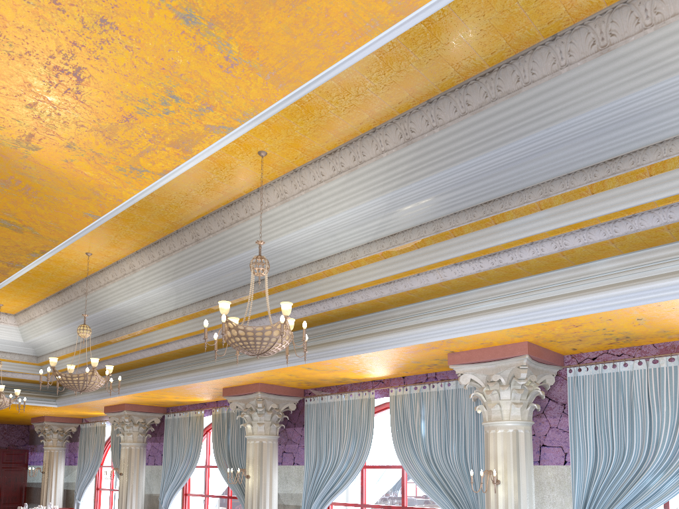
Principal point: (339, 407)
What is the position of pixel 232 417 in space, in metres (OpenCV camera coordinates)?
(-2.21, 0.21, 11.71)

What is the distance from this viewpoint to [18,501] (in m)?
19.3

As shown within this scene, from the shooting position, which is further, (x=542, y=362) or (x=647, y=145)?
(x=542, y=362)

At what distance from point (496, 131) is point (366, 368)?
159 inches

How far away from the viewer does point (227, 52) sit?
2.00 meters

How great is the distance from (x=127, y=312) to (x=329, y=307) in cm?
428

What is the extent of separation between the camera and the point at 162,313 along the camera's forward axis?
9157mm

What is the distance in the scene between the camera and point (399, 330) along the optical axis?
6.73 m

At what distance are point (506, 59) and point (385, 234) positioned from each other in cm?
205

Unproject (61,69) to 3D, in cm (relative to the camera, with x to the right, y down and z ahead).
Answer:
(-102, -124, 209)

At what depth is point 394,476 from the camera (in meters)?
9.54

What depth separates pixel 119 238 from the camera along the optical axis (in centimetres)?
786

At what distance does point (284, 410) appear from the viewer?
33.8 feet

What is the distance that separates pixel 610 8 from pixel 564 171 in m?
1.17

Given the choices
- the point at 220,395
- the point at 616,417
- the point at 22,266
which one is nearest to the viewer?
the point at 22,266

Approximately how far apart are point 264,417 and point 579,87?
280 inches

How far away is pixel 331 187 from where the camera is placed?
5845 millimetres

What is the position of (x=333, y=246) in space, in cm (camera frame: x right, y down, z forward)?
(-6, -184, 652)

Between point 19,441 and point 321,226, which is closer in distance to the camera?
point 321,226

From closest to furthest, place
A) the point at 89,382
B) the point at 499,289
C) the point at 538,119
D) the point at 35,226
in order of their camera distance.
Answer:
1. the point at 35,226
2. the point at 538,119
3. the point at 499,289
4. the point at 89,382

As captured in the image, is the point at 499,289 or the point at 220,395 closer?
the point at 499,289

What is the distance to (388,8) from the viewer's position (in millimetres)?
1801

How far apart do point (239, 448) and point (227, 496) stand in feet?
5.39
